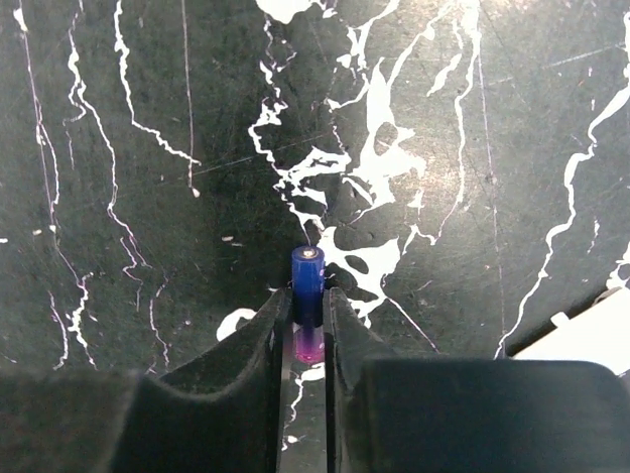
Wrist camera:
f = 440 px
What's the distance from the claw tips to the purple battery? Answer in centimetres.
~1.4 centimetres
